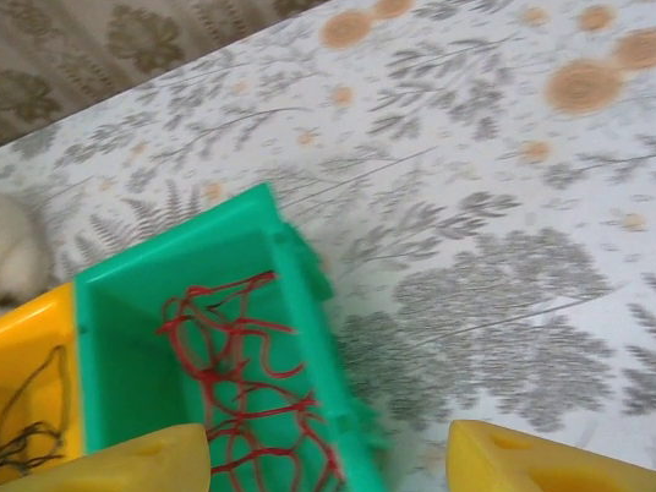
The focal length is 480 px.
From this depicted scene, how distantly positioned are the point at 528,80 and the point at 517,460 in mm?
292

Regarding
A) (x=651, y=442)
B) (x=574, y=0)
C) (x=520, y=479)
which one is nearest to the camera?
(x=520, y=479)

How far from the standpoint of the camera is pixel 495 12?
34.0cm

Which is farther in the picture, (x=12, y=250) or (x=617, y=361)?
(x=12, y=250)

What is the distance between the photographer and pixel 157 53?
1.438 ft

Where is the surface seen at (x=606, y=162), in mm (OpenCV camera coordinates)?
(156, -47, 270)

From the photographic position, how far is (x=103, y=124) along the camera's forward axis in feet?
1.413

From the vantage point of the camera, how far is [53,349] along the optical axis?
29.0 cm

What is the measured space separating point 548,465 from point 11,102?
547mm

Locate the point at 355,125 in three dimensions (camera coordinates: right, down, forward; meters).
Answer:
(0.019, -0.084, 0.338)

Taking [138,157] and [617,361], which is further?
[138,157]

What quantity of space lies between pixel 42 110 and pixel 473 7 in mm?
412

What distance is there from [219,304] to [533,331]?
18.1 centimetres

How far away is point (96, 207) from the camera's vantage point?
387 millimetres

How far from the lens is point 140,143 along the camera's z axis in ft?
1.321

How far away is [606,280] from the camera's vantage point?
0.244 metres

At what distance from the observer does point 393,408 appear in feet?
0.821

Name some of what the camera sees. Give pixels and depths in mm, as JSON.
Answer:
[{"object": "green bin", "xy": [123, 373], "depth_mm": 246}, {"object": "yellow bin", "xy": [0, 361], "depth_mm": 281}]
